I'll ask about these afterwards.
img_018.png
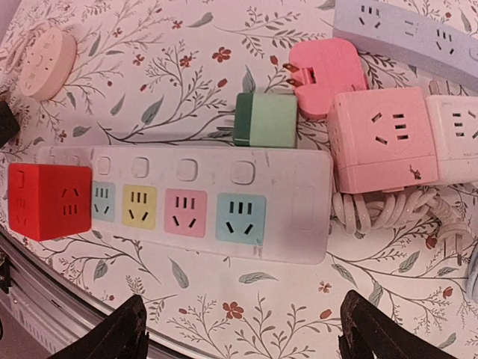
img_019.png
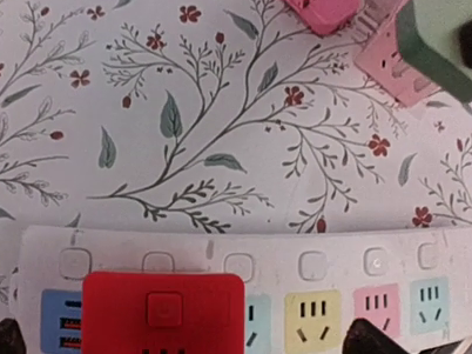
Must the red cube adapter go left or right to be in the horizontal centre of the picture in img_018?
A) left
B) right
B) right
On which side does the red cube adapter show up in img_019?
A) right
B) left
B) left
